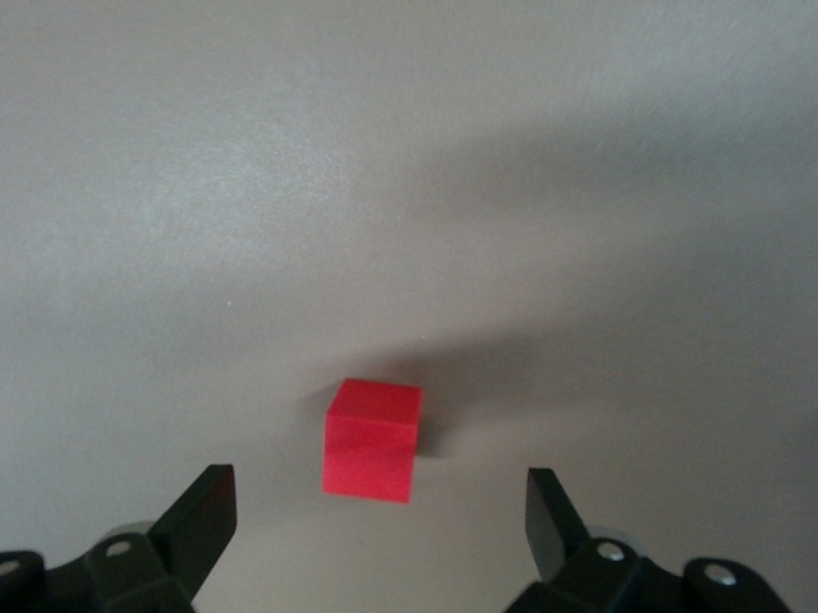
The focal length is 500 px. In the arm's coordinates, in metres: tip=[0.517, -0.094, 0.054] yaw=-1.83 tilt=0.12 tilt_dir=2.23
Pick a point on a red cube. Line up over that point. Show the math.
Red cube: pixel (373, 418)
Spot straight below the gripper: (392, 454)
Gap right in the image ≈ -0.007 m
Gap up in the image ≈ 0.015 m
Image right, in the arm's axes = (cos(yaw), sin(yaw)) = (cos(-1.83), sin(-1.83)) = (-0.256, -0.967)
Image up, in the arm's axes = (-sin(yaw), cos(yaw)) = (0.967, -0.256)
Move = gap right * image right + gap up * image up = -0.007 * (-0.256, -0.967) + 0.015 * (0.967, -0.256) = (0.016, 0.003) m
Target = tip + move = (0.517, -0.094) + (0.016, 0.003) = (0.533, -0.091) m
Length of the move = sqrt(0.016^2 + 0.003^2) = 0.016 m
Lined up before the move (within 0.02 m)? 0.016 < 0.02, so yes
